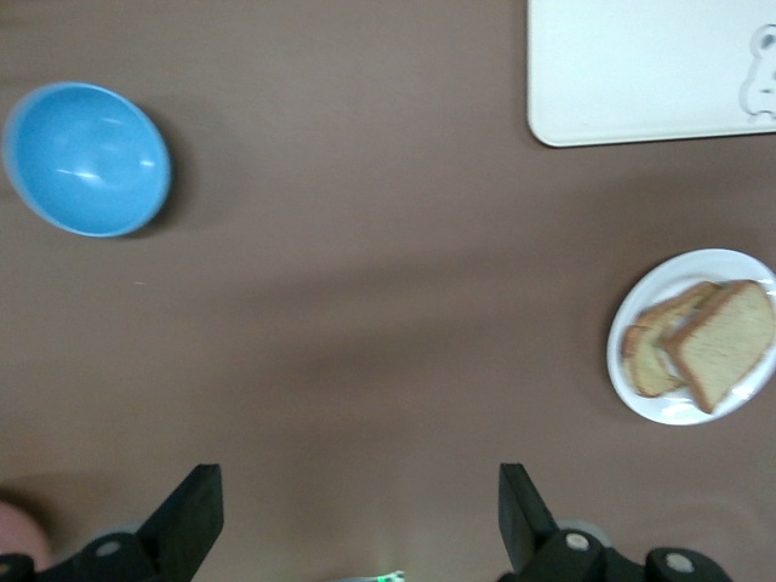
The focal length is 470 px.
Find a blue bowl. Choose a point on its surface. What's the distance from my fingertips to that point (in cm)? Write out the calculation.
Where the fingertips would meet: pixel (362, 474), depth ~ 16.4 cm
Blue bowl: pixel (85, 154), depth ~ 45.4 cm
Ahead = object depth - fingertip depth = 45.4 - 16.4 = 29.0 cm
Right of the fingertips ~ -28.9 cm
Down from the fingertips ~ -20.1 cm
Straight-line distance = sqrt(ahead**2 + right**2 + down**2) = sqrt(29.0**2 + (-28.9)**2 + (-20.1)**2) = 45.6 cm
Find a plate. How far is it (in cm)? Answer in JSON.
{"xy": [718, 266], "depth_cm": 54.5}
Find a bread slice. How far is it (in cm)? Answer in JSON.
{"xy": [720, 346], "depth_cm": 52.6}
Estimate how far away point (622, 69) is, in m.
0.500
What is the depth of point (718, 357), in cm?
52.7
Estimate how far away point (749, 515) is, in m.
0.667
